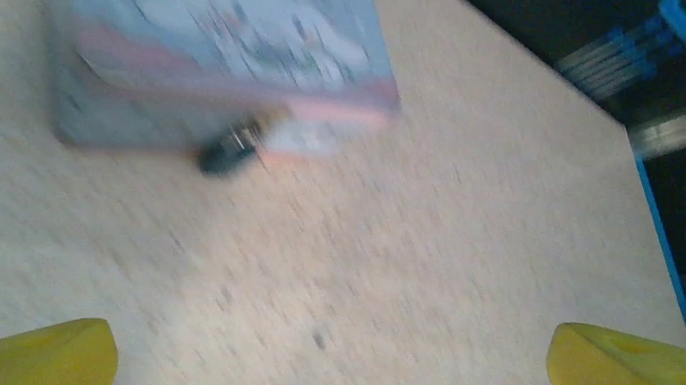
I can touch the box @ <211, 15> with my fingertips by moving 5 cm to the left, 5 cm up and 14 cm forward.
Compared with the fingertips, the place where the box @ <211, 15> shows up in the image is higher.
